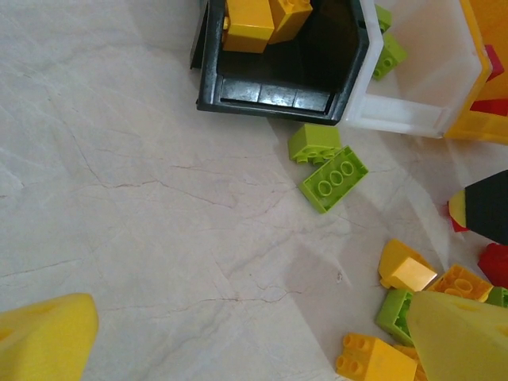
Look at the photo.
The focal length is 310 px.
- Numbering them 1 and 2 from the right in this photo, which gets number 1, the red lego @ (493, 263) or the green brick @ (339, 175)?
1. the green brick
2. the red lego
- 2. the red lego
- Which side of the yellow brick @ (290, 13) would I tap, right or left as seen in the image, to move it closer to the red lego @ (493, 263)?
1. left
2. right
- 1. left
- One statement says the green brick @ (339, 175) is right of the image centre; another says it is left. Which should be rejected, the second or the first?
1. the first
2. the second
- 2. the second
- Viewed upside down, would the yellow brick @ (290, 13) look higher in the photo than the red lego @ (493, 263)?
1. yes
2. no
- 2. no
